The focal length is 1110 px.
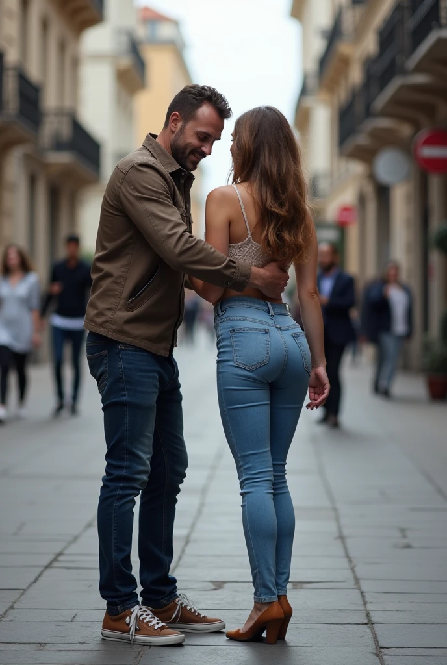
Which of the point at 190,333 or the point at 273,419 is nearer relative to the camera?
the point at 273,419

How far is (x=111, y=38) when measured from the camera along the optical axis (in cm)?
4269

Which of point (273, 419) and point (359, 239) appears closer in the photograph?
point (273, 419)

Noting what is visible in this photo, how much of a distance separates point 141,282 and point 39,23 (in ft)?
78.4

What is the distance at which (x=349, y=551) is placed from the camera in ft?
18.2

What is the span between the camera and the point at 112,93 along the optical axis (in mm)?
42781

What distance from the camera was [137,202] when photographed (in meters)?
3.80

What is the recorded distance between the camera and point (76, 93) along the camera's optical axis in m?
31.8

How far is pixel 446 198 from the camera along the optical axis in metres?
18.8

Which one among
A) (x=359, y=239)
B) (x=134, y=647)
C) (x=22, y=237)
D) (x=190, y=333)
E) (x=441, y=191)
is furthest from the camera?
(x=190, y=333)

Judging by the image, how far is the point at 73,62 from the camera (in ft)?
102

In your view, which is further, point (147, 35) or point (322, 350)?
point (147, 35)

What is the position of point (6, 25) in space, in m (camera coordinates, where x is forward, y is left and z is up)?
(22.47, 4.39, 6.22)

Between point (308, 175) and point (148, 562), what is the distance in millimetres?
1556

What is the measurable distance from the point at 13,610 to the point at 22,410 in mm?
8139

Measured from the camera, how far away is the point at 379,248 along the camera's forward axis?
27.2m

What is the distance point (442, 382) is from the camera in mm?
14703

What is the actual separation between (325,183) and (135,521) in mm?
39275

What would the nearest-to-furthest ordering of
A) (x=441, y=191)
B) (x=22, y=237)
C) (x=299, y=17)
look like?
(x=441, y=191)
(x=22, y=237)
(x=299, y=17)

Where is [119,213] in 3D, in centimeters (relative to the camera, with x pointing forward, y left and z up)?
(390, 37, 42)

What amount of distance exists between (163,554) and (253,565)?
418 millimetres

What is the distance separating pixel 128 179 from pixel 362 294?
2223 cm

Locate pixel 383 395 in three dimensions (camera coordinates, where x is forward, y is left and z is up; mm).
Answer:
(15656, -2259, -894)
